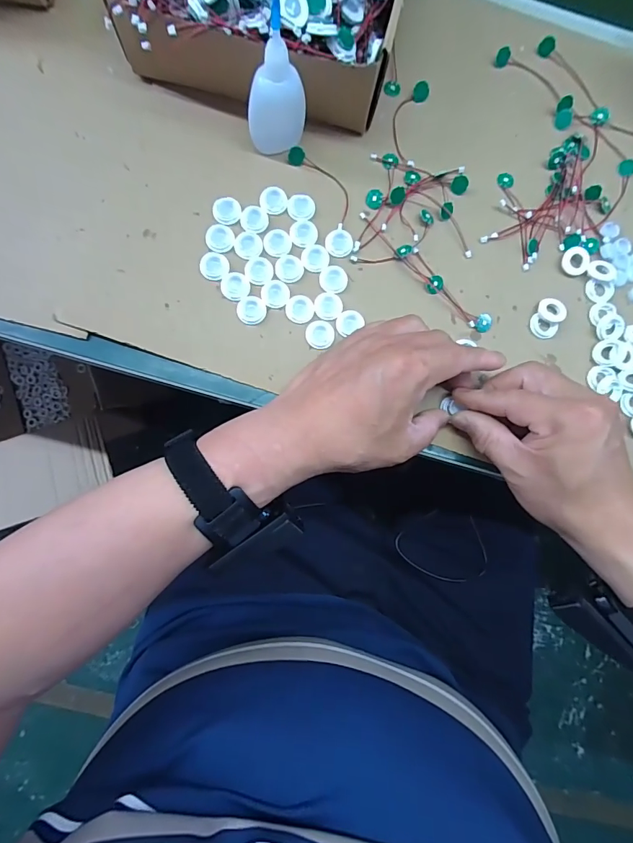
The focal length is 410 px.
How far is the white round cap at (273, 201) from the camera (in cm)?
34.2
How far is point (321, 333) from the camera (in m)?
0.330
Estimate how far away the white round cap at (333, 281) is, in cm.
33.8
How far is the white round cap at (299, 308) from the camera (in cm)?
33.4
